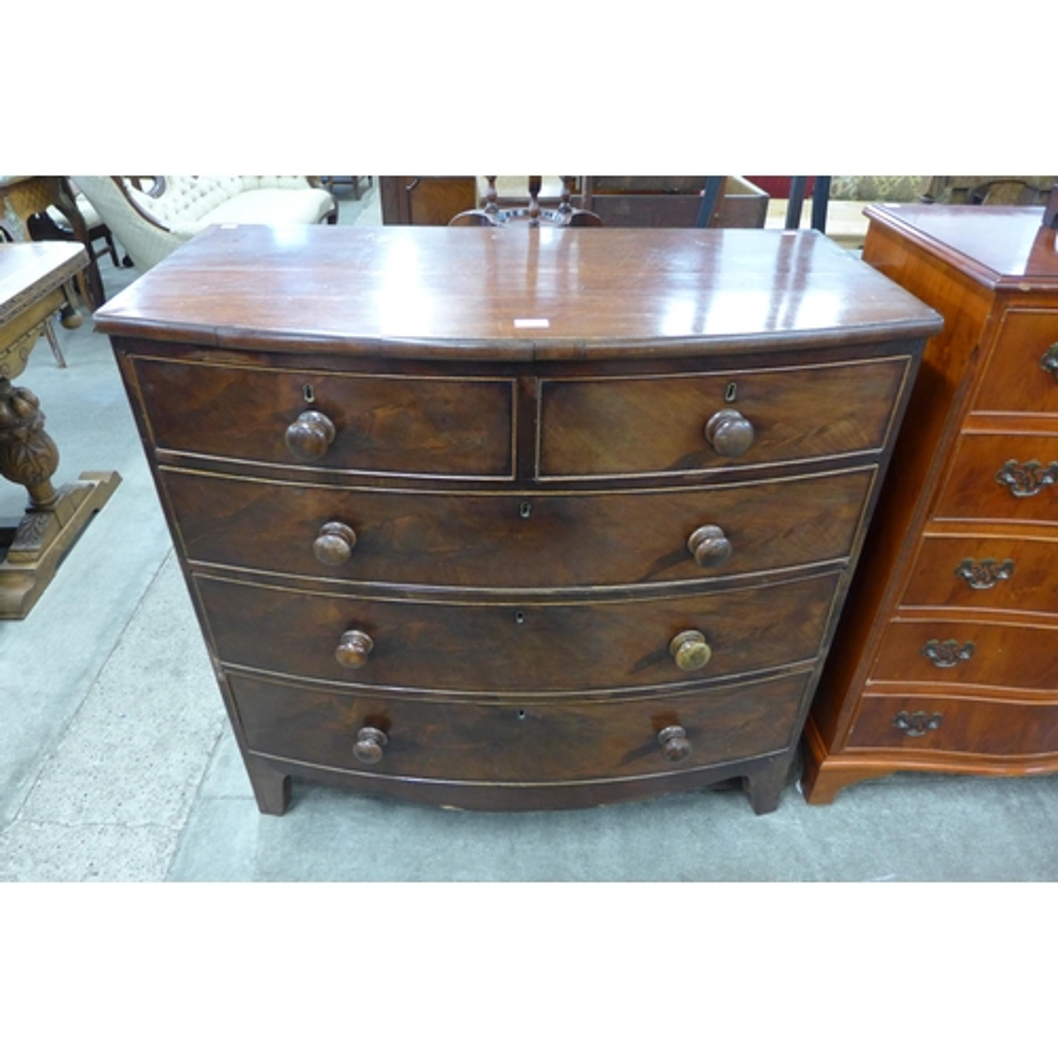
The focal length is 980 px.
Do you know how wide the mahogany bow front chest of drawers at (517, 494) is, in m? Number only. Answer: 0.99
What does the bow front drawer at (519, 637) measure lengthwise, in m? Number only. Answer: 0.90
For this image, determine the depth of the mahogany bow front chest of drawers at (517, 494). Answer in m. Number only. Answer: 1.30
